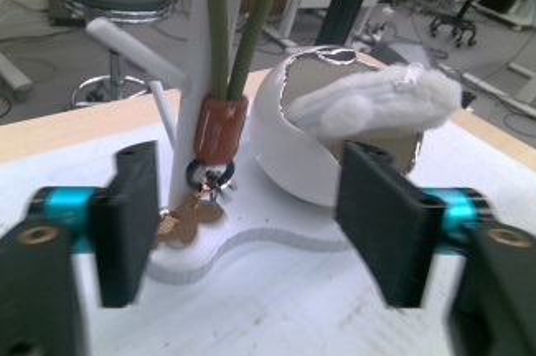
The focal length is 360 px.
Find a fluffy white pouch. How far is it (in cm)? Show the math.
Pixel: (396, 101)
Opposite edges: (291, 122), (460, 88)
Apparent size = √((460 − 291)² + (122 − 88)²) = 172 px
Actual size ≈ 11.3 cm
Depth = focal length × actual size ÷ apparent size = 360 × 11.3 ÷ 172 = 23.7 cm
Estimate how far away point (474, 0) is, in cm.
323.1
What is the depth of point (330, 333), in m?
0.234
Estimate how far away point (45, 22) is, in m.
1.862
